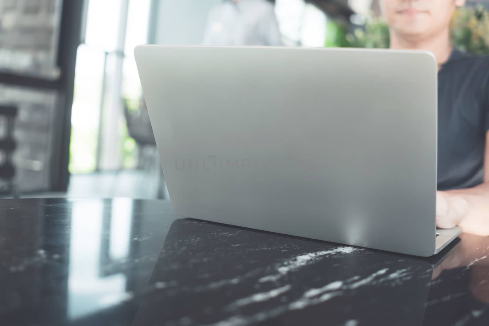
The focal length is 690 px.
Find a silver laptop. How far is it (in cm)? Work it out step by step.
Location: (300, 141)
Edge pixels: (146, 101), (435, 175)
Apparent size = √((435 - 146)² + (175 - 101)²) = 298 px
Actual size ≈ 33.0 cm
Distance = focal length · actual size / apparent size = 690 · 33.0 / 298 = 76.4 cm
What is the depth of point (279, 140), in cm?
76.7
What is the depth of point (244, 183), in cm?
80.8
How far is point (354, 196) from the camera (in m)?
0.76
